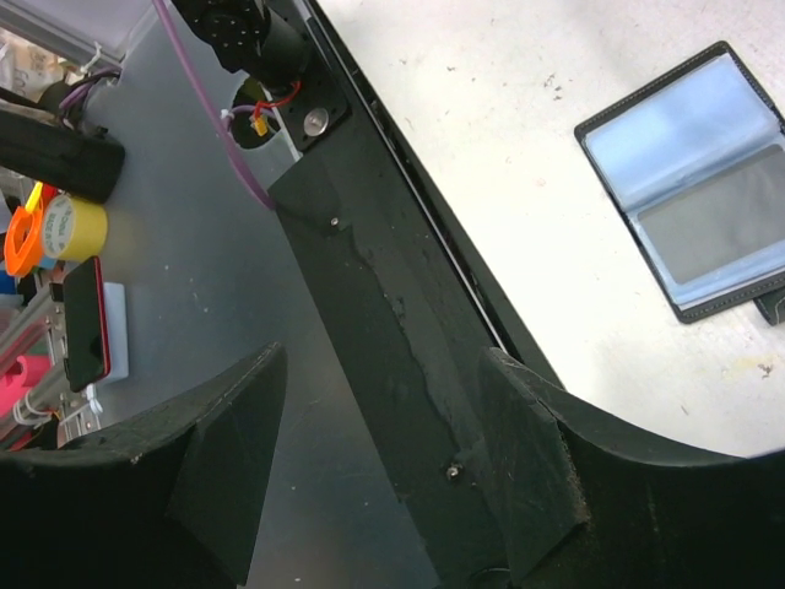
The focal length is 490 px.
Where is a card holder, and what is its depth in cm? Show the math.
Position in the image: (685, 153)
Opposite edges: (654, 82), (771, 290)
Size in pixels = √((771 - 654)² + (290 - 82)²) = 239 px
Physical size ≈ 15.7 cm
Distance = focal length · physical size / size in pixels = 490 · 15.7 / 239 = 32.2 cm
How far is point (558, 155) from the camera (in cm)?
35.9
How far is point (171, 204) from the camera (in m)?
0.593
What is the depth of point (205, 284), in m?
0.542
